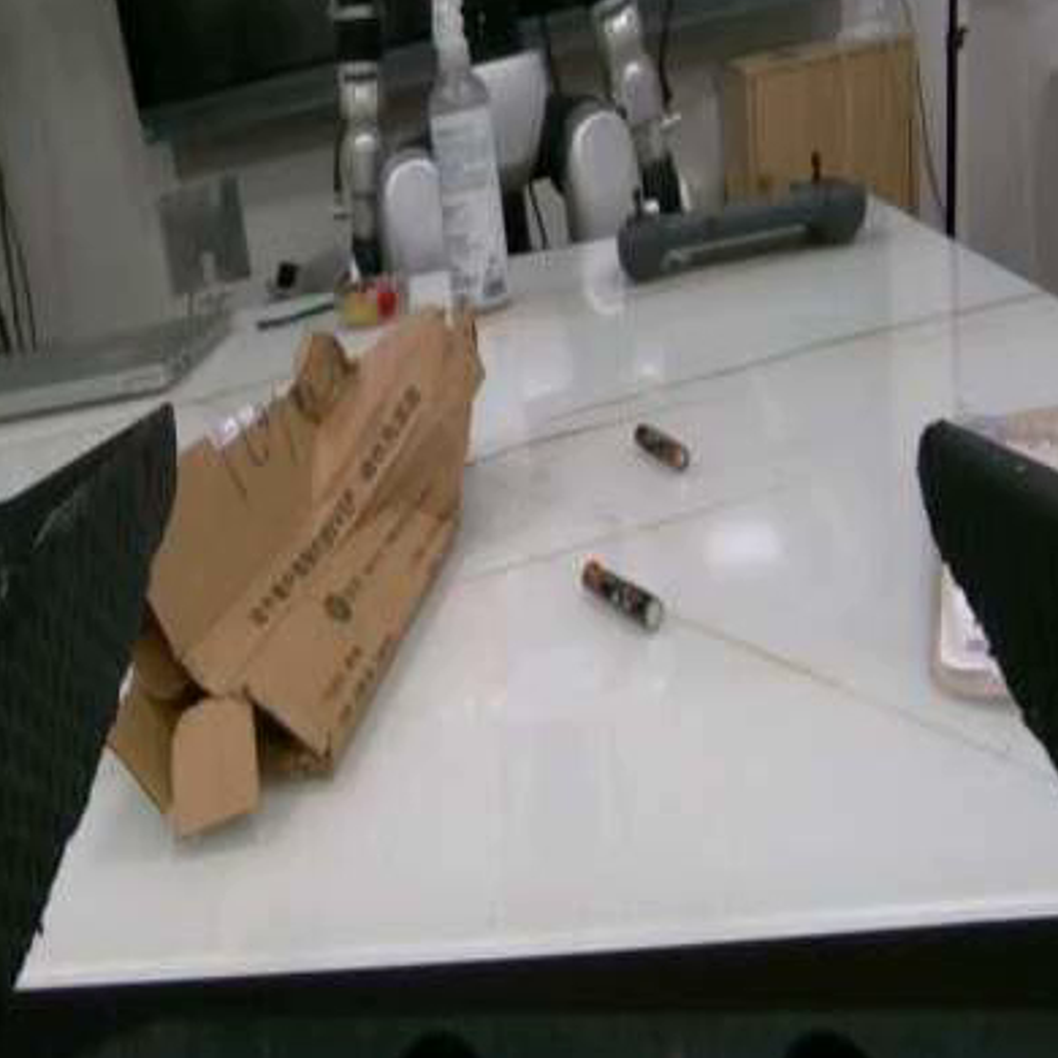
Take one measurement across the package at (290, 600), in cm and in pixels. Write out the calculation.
Physical size: about 18.5 cm
Opposite edges: (237, 814), (350, 362)
Size in the image = sqrt((350 - 237)^2 + (814 - 362)^2) = 466 px
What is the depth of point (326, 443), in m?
0.41
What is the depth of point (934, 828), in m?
0.24
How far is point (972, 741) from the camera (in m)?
0.26
